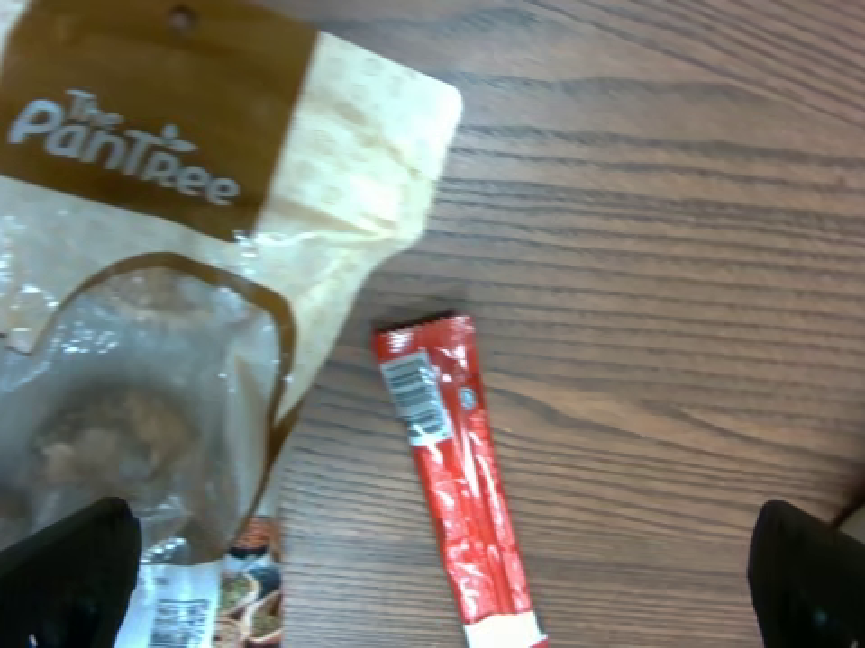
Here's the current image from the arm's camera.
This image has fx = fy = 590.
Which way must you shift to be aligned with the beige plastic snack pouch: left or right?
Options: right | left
left

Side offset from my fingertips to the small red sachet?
left: 0.3 cm

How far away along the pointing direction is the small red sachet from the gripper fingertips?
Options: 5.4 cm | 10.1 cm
10.1 cm

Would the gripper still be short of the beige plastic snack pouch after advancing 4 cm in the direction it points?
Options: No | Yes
Yes

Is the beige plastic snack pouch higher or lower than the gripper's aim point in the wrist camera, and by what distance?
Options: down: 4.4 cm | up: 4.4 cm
up: 4.4 cm

